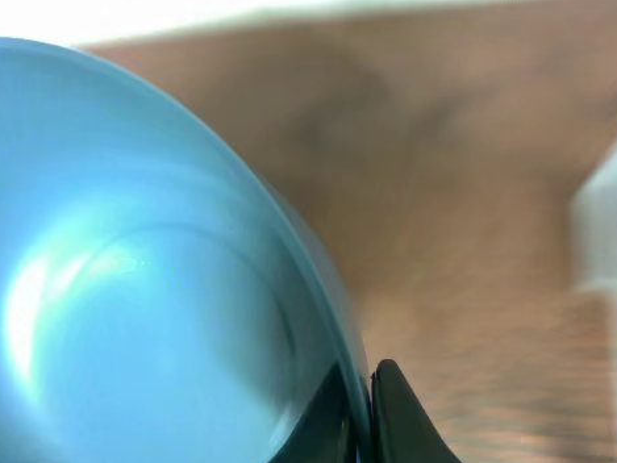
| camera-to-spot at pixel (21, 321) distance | 149 mm |
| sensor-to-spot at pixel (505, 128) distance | 275 mm |
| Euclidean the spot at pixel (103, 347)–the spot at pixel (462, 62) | 278 mm |
